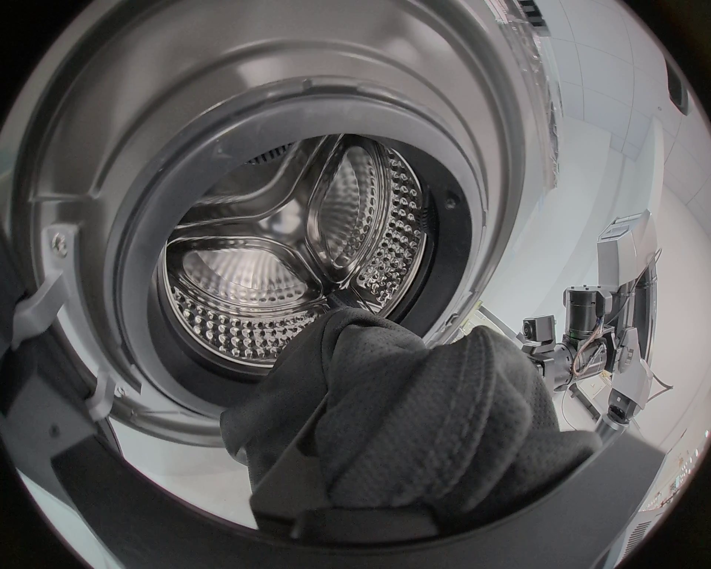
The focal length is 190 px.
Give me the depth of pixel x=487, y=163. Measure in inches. 4.8
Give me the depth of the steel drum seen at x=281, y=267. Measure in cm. 41.3
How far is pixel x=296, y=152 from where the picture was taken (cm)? 28.7
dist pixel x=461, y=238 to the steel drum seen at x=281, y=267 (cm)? 35.9
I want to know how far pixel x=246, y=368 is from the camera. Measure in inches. 8.4
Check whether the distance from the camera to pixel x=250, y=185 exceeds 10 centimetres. yes
